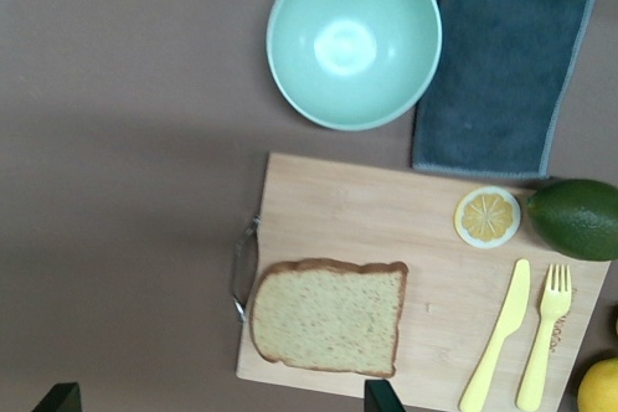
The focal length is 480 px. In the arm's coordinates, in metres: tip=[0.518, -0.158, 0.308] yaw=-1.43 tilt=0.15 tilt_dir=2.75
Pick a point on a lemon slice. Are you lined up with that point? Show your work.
Lemon slice: pixel (489, 211)
Spot straight below the gripper: (265, 199)
Gap right in the image ≈ 0.204 m
Gap up in the image ≈ -0.011 m
Image right, in the arm's axes = (cos(yaw), sin(yaw)) = (cos(-1.43), sin(-1.43)) = (0.140, -0.990)
Image up, in the arm's axes = (-sin(yaw), cos(yaw)) = (0.990, 0.140)
Move = gap right * image right + gap up * image up = 0.204 * (0.140, -0.990) + (-0.011) * (0.990, 0.140) = (0.018, -0.203) m
Goal = tip + move = (0.518, -0.158) + (0.018, -0.203) = (0.536, -0.361) m
Distance to move = sqrt(0.018^2 + (-0.203)^2) = 0.204 m
Lined up (within 0.02 m)? 0.204 >= 0.02, so no
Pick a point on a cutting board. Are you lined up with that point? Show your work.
Cutting board: pixel (345, 211)
Spot straight below the gripper: (265, 199)
Gap right in the image ≈ 0.075 m
Gap up in the image ≈ -0.012 m
Image right, in the arm's axes = (cos(yaw), sin(yaw)) = (cos(-1.43), sin(-1.43)) = (0.140, -0.990)
Image up, in the arm's axes = (-sin(yaw), cos(yaw)) = (0.990, 0.140)
Move = gap right * image right + gap up * image up = 0.075 * (0.140, -0.990) + (-0.012) * (0.990, 0.140) = (-0.001, -0.076) m
Goal = tip + move = (0.518, -0.158) + (-0.001, -0.076) = (0.517, -0.234) m
Distance to move = sqrt((-0.001)^2 + (-0.076)^2) = 0.076 m
Lined up (within 0.02 m)? 0.076 >= 0.02, so no
